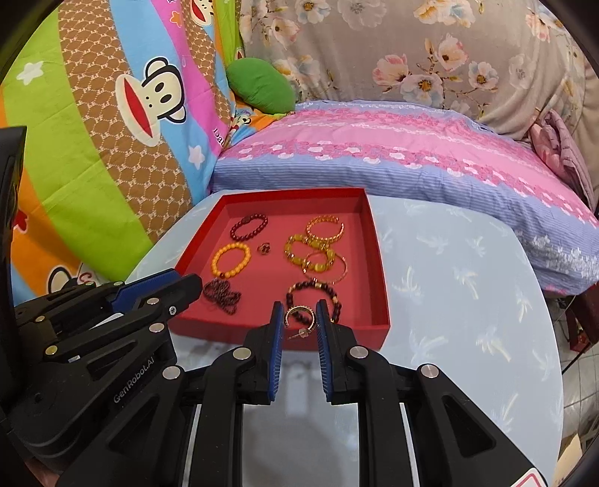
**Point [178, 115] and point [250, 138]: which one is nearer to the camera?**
Point [178, 115].

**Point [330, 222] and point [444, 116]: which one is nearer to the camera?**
Point [330, 222].

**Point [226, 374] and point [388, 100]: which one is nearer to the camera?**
Point [226, 374].

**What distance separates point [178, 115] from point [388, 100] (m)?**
Roughly 0.977 metres.

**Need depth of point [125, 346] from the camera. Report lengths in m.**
Roughly 0.063 metres.

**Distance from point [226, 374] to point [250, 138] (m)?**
Roughly 0.725 metres.

